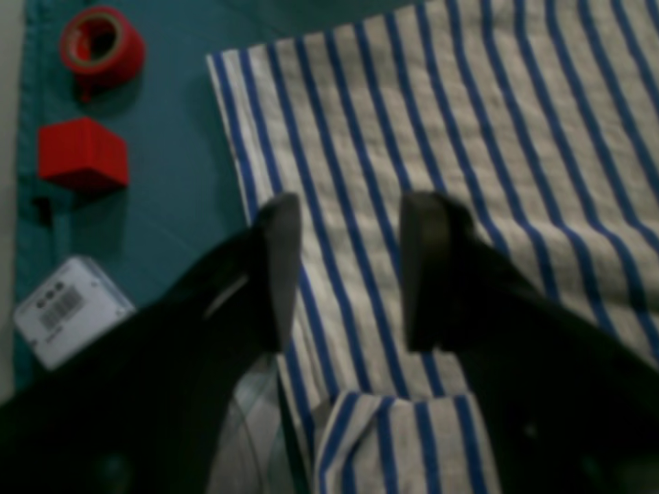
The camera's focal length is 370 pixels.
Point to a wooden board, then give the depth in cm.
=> There isn't a wooden board in this view.
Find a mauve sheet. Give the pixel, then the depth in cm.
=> I can't see the mauve sheet here.
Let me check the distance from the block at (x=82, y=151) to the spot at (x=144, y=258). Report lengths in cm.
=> About 6.6 centimeters.
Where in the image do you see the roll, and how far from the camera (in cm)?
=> (x=101, y=45), 26.4 centimeters
